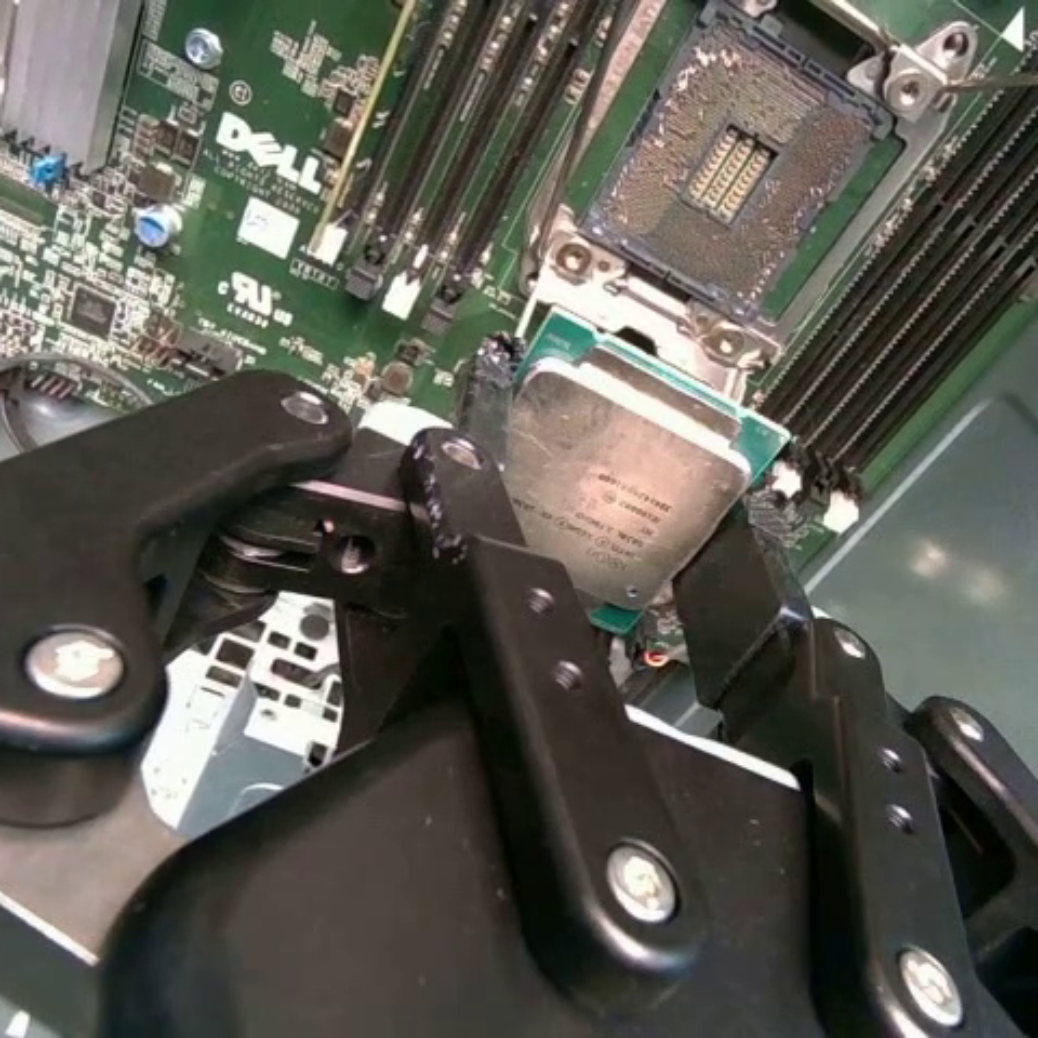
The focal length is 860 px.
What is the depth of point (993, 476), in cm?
21.8
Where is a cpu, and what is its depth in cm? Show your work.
Pixel: (626, 483)
Edges: (509, 414), (715, 529)
Size in the image = sqrt((715 - 509)**2 + (529 - 414)**2) = 236 px
Physical size ~ 4.1 cm
Depth = focal length * physical size / size in the image = 860 * 4.1 / 236 = 14.9 cm
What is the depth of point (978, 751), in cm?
11.0
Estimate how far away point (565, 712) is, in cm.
7.6
